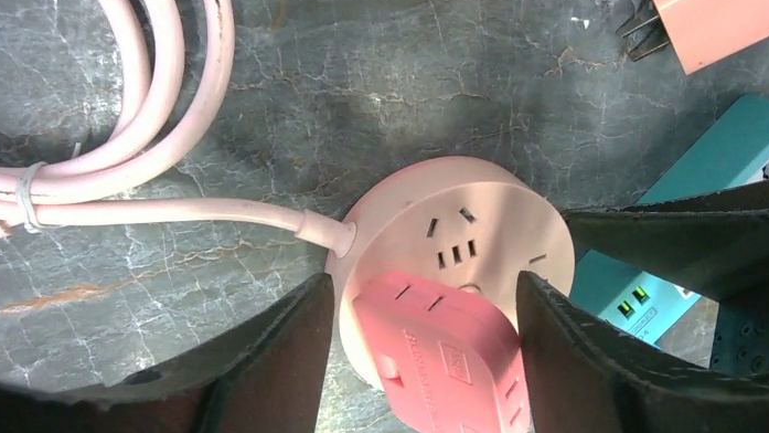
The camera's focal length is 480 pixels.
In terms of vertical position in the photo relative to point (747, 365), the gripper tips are further up.
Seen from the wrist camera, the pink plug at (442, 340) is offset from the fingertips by 0.6 centimetres to the right.
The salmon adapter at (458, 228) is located 2.9 centimetres from the end effector's fingertips.
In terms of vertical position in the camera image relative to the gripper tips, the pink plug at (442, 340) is further down.
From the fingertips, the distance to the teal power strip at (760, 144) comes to 17.0 centimetres.
